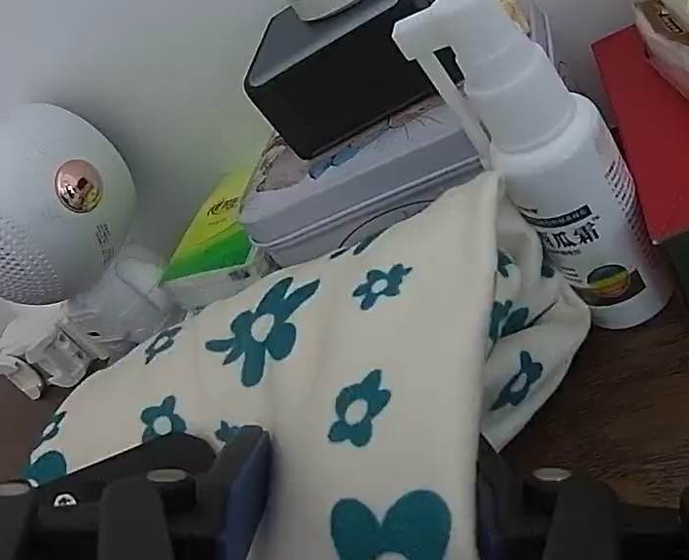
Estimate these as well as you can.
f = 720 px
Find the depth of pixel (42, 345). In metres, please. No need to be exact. 0.34
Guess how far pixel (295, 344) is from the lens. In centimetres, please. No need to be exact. 14
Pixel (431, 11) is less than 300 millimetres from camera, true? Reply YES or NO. YES
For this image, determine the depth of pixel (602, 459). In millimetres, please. 138
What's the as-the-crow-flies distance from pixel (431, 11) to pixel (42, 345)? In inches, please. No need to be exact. 11
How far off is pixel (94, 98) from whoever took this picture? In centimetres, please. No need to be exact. 28
